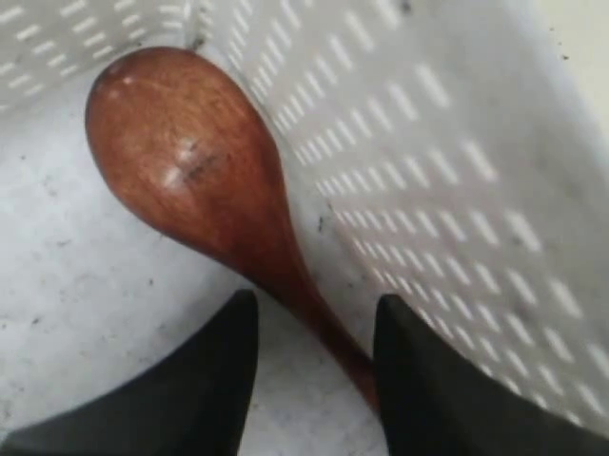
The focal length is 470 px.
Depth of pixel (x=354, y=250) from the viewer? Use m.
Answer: 0.134 meters
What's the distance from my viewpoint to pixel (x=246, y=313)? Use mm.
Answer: 102 millimeters
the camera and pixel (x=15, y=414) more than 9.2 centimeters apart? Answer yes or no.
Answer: Yes
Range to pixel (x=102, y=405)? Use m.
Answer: 0.066 meters
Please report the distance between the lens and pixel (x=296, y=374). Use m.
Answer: 0.130 meters
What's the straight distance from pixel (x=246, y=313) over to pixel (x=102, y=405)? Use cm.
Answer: 4.0 centimeters
